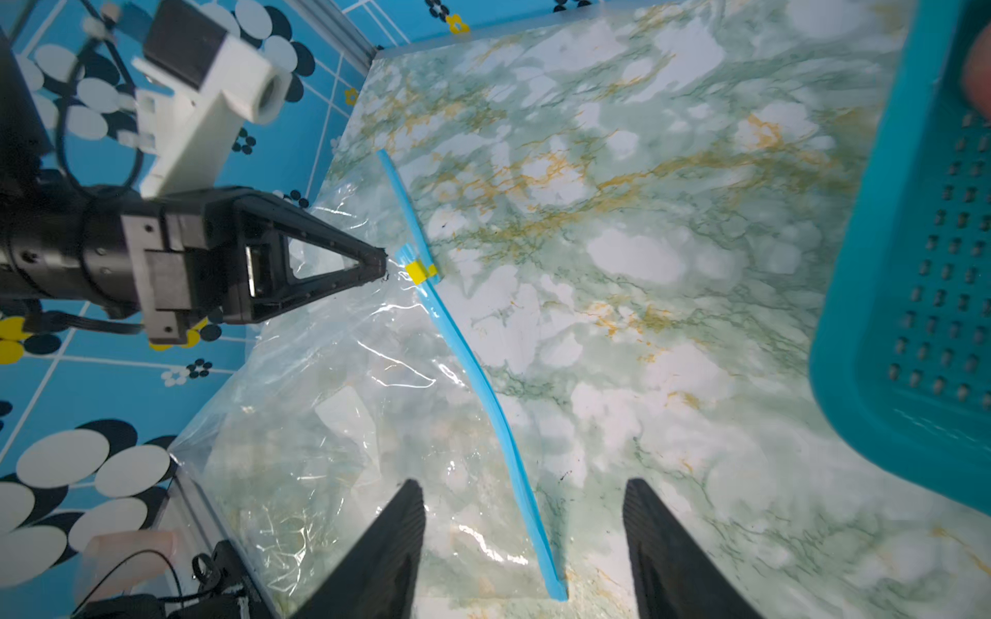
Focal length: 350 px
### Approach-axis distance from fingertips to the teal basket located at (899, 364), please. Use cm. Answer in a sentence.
The forward offset of the teal basket from the gripper's fingertips along the gripper's axis is 10.3 cm.

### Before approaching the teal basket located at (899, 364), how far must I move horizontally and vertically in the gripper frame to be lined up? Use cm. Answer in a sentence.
To center the teal basket located at (899, 364) on the tool axis, the gripper moves 22.1 cm to the right and 3.1 cm down.

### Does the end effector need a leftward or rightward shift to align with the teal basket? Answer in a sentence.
Horizontally, the teal basket is offset from the gripper to the right.

